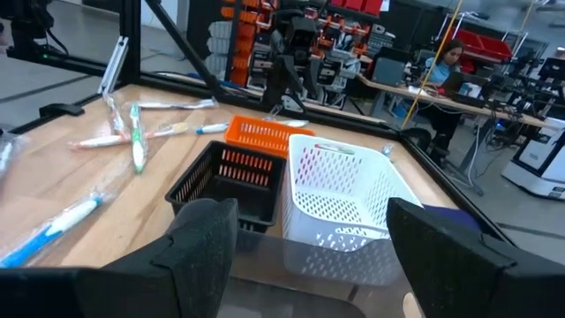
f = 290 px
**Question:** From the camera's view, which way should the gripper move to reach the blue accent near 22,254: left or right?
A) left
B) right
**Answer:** A) left

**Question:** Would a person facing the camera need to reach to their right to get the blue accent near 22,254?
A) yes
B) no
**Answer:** A) yes

